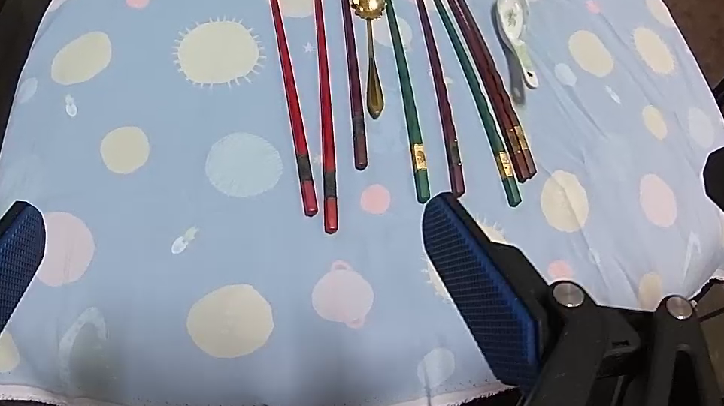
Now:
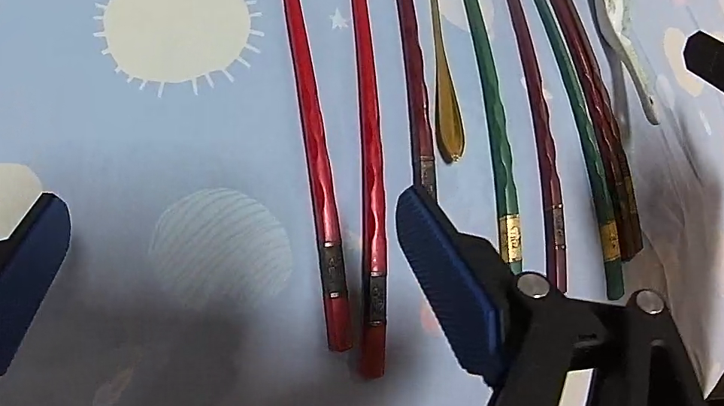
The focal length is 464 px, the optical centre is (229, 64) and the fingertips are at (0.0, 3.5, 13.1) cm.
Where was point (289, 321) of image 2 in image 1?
[281, 198]
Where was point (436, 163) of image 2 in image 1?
[365, 118]
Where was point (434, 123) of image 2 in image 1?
[365, 97]
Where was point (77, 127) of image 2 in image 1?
[165, 107]
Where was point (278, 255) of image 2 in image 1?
[275, 165]
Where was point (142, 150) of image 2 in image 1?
[201, 116]
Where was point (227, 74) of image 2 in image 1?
[246, 78]
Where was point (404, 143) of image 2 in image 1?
[346, 108]
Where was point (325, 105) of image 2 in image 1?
[300, 90]
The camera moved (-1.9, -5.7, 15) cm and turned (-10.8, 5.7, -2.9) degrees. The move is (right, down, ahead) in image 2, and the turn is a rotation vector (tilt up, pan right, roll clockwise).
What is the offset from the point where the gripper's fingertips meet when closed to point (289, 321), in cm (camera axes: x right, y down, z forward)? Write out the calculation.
Match in image 1: (281, 198)
Lens distortion: too large to triangulate
Estimated depth ≈ 13.9 cm
Right of the camera ≈ 2.0 cm
Down from the camera ≈ 8.7 cm
From the fingertips = (right, down, depth) - fingertips = (2.0, 8.7, 13.9) - (0.0, 3.5, 13.1) = (2.0, 5.2, 0.8) cm
If I closed now, would that point be between the fingertips? no
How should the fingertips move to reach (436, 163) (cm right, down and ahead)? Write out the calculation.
Match in image 1: (365, 118)
Lens distortion: noticeable, but triangulation still works here
Corrected for the turn = (365, 118) rotated by (10.8, -5.7, 2.9) degrees = (315, 35)
Disparity in y = 35 - 163 = -128 px
Pixels from centre = 35 - 64 = -29 px
Depth = (focal length * move down - pixels from centre * move ahead) / disparity = (464 * (-5.7) - (-29) * 15) / (-128) = (-2644.8 - (-435)) / (-128) = -2209.8 / (-128) = 17.3 cm
Right of the camera ≈ 8.4 cm
Down from the camera ≈ 4.0 cm
From the fingertips = (right, down, depth) - fingertips = (8.4, 4.0, 17.3) - (0.0, 3.5, 13.1) = (8.4, 0.5, 4.2) cm
If I closed now, would that point be between the fingertips? no
